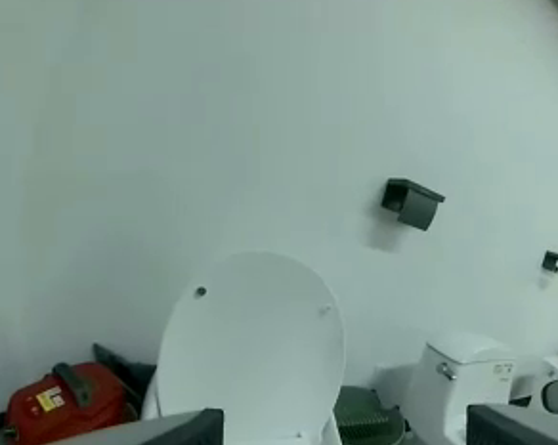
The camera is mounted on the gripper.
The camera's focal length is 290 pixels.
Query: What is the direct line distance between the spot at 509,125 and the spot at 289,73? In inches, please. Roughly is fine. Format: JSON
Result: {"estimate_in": 39}
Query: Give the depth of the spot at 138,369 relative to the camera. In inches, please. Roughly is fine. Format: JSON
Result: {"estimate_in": 29}
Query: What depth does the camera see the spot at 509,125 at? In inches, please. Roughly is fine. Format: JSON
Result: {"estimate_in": 40}
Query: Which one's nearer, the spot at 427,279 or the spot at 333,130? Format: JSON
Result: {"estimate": "spot at 333,130"}
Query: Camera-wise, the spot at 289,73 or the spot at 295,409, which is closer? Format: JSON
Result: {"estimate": "spot at 295,409"}
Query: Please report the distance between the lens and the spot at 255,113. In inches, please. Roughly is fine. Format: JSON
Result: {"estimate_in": 33}
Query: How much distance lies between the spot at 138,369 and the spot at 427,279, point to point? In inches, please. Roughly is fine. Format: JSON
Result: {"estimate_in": 41}
